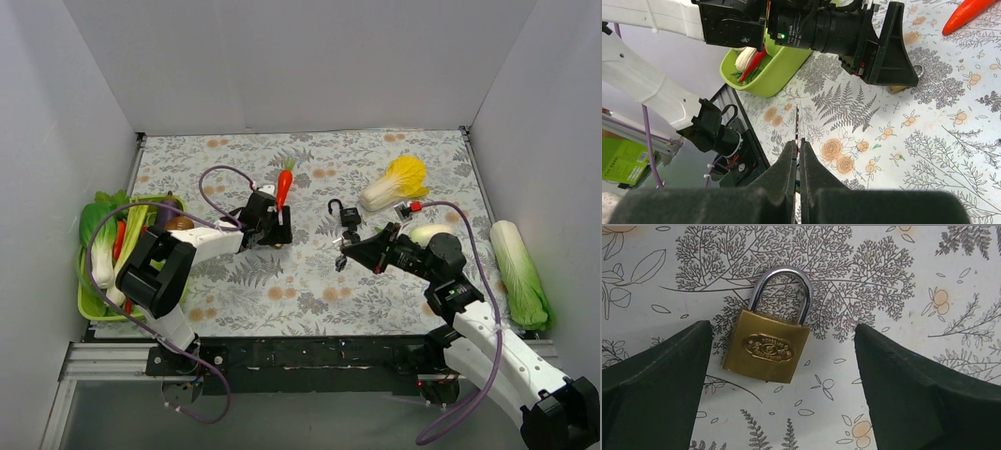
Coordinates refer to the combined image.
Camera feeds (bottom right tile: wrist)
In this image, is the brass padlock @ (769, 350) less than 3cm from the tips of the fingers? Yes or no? Yes.
